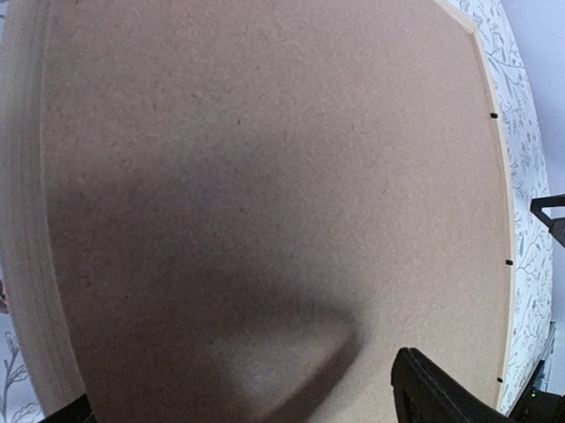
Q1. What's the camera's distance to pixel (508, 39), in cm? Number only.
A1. 38

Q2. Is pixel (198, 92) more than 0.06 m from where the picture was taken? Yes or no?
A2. Yes

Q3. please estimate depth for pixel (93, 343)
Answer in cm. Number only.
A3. 7

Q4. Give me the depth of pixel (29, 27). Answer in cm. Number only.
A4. 7

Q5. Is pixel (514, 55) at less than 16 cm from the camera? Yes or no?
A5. No

